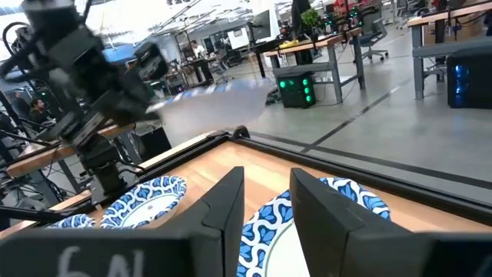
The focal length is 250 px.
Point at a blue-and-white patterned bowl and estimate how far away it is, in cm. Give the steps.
Position in the image: (149, 203)
Opposite edges: (104, 213), (184, 193)
Size in pixels = √((184 − 104)² + (213 − 193)²) = 82 px
Real size ≈ 17.8 cm
Distance = focal length × real size ÷ size in pixels = 250 × 17.8 ÷ 82 = 54.3 cm
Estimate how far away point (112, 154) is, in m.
0.65
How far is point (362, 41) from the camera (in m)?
4.12
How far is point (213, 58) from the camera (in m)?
5.10
